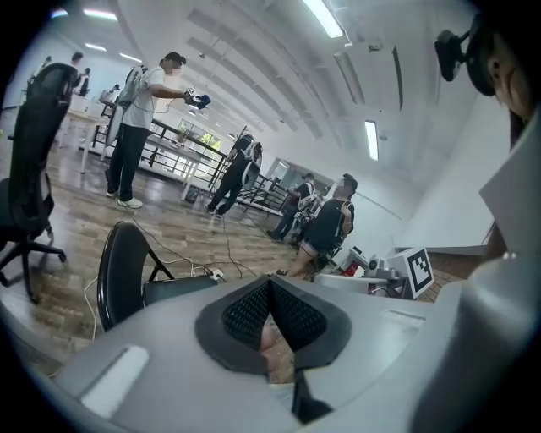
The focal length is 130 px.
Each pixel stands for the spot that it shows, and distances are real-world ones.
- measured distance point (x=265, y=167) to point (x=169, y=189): 12 ft
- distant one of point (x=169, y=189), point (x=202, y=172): point (x=202, y=172)
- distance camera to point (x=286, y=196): 15 ft
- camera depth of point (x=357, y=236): 9 ft
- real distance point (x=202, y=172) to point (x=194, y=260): 8 ft
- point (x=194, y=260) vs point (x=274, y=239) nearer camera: point (x=194, y=260)
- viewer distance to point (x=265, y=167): 17 ft
